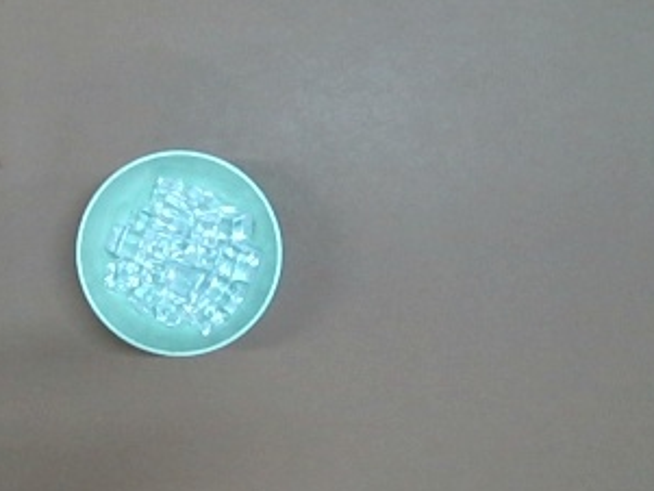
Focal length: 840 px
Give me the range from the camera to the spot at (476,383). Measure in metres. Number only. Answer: 0.630
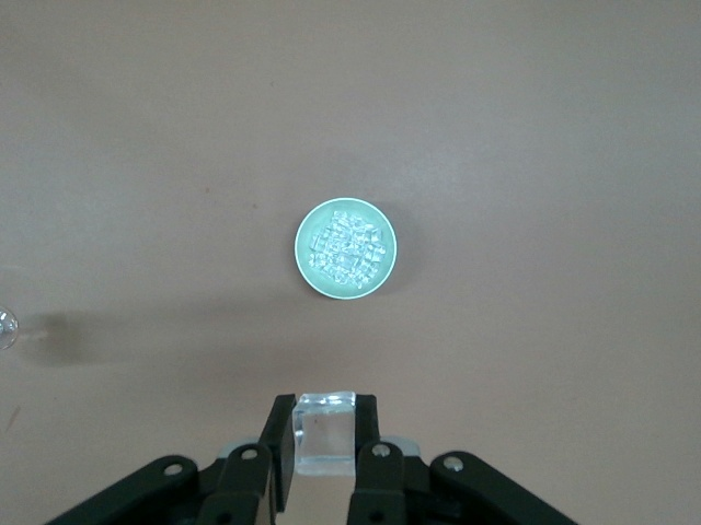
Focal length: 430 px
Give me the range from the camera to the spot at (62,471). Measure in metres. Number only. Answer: 0.647
